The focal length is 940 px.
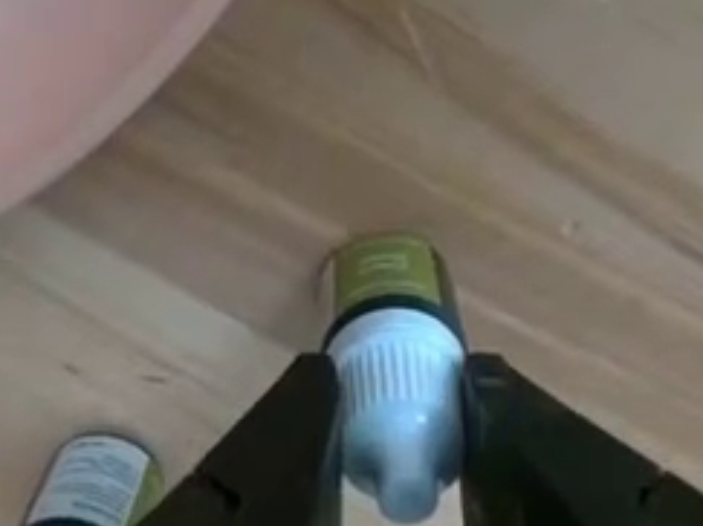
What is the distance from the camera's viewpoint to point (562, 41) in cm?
12.0

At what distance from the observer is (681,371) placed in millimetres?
135

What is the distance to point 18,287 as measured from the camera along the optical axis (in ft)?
0.446

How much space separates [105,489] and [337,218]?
0.171 feet

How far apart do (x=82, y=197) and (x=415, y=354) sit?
57mm

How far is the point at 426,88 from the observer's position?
0.405 feet

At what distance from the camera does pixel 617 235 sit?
0.425 ft

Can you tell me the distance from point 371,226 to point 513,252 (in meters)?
0.020

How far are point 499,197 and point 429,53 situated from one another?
22 mm

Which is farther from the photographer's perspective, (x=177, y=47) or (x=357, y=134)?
(x=357, y=134)

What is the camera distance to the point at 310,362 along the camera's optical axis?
102mm

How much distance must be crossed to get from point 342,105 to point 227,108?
0.016 meters

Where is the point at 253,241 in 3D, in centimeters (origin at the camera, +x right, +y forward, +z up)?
(-1.4, 13.3, 0.3)

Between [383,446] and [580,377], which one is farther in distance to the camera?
[580,377]

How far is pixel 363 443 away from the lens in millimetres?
97

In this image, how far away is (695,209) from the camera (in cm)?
12.7

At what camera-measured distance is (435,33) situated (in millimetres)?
120

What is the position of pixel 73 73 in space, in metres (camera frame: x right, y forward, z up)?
(-0.030, 0.099, 0.020)

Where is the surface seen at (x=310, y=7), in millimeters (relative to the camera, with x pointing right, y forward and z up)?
(-5, 120, 33)
